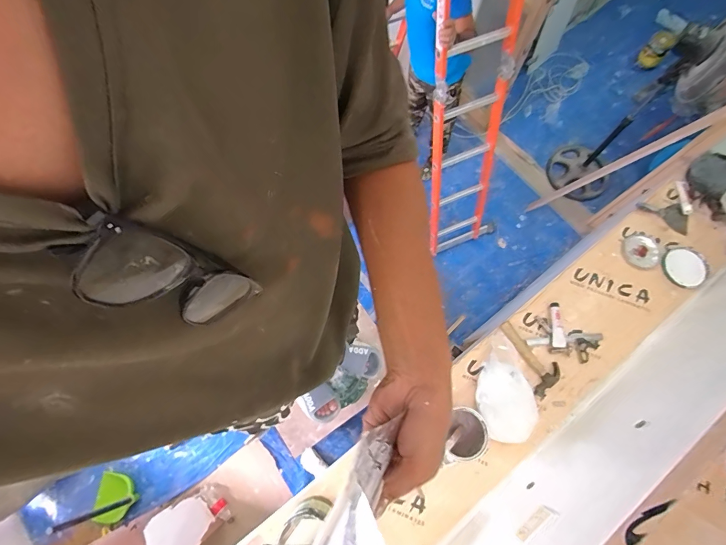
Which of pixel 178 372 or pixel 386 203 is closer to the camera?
pixel 178 372

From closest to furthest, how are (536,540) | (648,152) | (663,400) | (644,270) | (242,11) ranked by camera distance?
(242,11), (536,540), (663,400), (644,270), (648,152)

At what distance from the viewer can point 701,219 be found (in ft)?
5.674

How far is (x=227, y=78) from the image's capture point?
16.5 centimetres

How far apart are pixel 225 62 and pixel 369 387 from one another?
5.417ft

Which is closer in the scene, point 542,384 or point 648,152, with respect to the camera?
point 542,384

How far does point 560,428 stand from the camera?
4.586 ft

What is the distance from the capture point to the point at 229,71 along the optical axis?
16.4 cm

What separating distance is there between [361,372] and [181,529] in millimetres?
1330

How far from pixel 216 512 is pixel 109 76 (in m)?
2.493

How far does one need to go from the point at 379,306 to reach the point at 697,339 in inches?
63.41

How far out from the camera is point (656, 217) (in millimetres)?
1719

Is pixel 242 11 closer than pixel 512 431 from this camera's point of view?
Yes

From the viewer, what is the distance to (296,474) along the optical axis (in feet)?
7.091

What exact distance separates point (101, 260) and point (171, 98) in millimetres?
76

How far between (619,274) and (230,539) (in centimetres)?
231.9

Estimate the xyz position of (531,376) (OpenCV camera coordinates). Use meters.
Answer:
(0.654, 0.403, 1.462)

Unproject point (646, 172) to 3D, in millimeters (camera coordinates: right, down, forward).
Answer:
(1744, -612, 2316)

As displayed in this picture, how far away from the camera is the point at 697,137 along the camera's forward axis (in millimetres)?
1892

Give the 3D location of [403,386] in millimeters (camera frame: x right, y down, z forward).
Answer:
(32, 91, 299)

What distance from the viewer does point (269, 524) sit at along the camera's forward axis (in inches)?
51.71

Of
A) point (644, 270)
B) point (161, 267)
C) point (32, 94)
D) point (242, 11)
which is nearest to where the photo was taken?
point (32, 94)

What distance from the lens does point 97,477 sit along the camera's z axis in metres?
2.184
